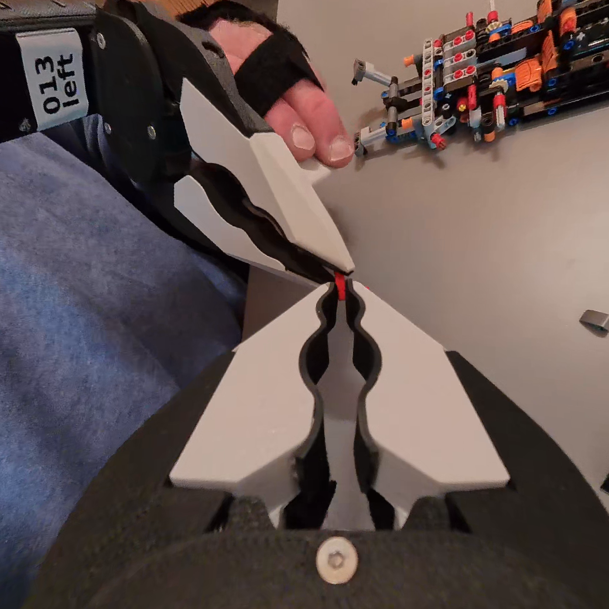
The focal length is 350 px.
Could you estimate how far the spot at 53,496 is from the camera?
About 209 mm
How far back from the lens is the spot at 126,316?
About 278 mm
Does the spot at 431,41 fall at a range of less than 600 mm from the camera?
Yes
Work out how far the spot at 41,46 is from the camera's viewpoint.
About 162 mm
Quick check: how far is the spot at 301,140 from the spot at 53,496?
About 234 mm
